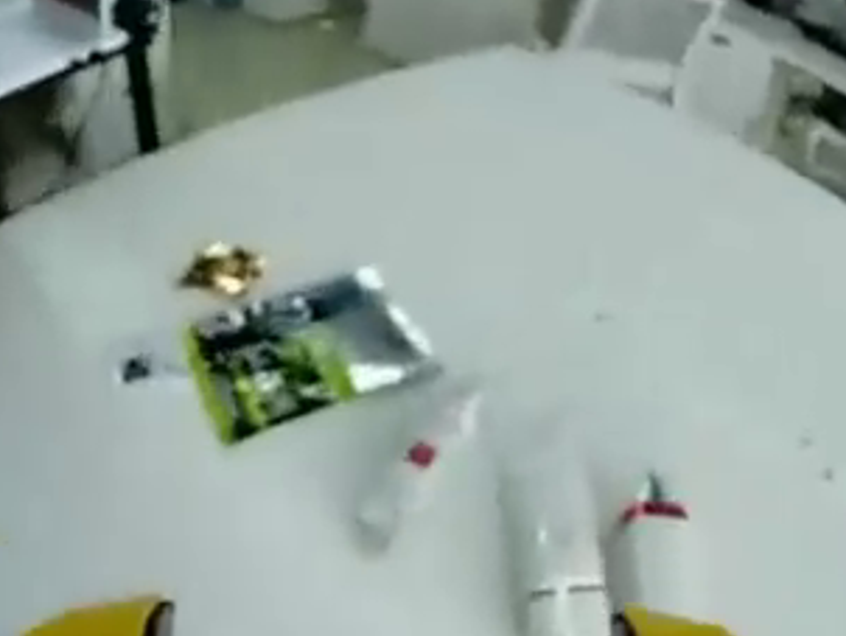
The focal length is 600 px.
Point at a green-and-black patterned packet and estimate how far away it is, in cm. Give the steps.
Pixel: (301, 354)
Opposite edges: (197, 386), (407, 316)
Apparent span = sqrt((407 - 197)^2 + (386 - 316)^2) = 221 px
Real span: about 15.9 cm
Depth = focal length * real span / apparent span = 600 * 15.9 / 221 = 43.2 cm
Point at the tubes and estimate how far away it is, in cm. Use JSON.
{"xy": [564, 581], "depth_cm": 26.9}
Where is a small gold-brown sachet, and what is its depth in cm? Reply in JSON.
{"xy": [225, 270], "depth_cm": 47.0}
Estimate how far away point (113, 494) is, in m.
0.322
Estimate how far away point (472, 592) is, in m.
0.293
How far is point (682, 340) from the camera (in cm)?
43.9
